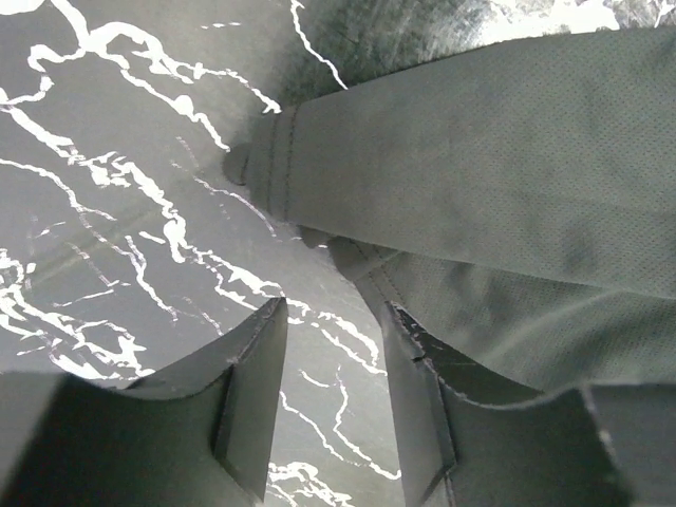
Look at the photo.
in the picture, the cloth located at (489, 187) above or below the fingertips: above
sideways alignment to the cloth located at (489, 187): 57 mm to the right
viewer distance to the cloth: 151 mm
